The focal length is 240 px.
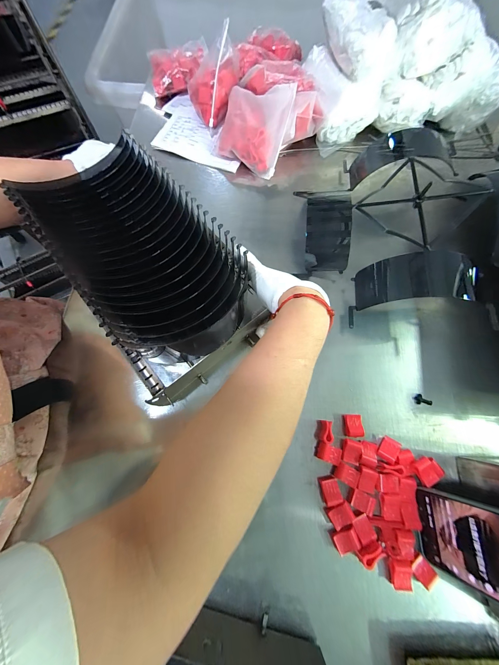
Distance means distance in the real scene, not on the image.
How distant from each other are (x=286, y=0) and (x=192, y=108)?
1.086 meters

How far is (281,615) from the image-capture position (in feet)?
0.821

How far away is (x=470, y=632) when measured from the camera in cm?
25.7

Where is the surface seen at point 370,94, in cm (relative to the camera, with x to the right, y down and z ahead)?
(21.4, -42.3, 41.9)

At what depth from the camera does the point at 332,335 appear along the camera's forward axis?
1.194 feet

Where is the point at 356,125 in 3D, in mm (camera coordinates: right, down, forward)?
(204, -397, 451)

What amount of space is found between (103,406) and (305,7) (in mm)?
1681

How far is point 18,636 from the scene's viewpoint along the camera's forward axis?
0.094m

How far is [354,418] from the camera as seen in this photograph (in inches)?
12.09

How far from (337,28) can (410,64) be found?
140 mm

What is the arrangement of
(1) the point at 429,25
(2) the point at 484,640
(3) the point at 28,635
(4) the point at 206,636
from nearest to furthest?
(3) the point at 28,635, (4) the point at 206,636, (2) the point at 484,640, (1) the point at 429,25

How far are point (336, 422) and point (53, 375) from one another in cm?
39.9

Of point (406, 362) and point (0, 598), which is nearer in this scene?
point (0, 598)

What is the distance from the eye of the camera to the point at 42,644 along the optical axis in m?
0.095

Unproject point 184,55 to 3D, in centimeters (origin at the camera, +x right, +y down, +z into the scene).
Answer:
(-13.4, -56.9, 48.4)

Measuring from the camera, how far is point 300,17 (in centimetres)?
102.2

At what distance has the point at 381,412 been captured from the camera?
12.68 inches

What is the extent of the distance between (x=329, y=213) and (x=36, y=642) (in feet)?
1.575

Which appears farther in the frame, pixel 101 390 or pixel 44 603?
pixel 101 390

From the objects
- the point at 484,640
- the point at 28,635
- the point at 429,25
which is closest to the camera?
the point at 28,635

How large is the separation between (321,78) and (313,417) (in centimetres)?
60.8

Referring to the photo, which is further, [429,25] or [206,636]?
[429,25]

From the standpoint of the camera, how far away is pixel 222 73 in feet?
1.395
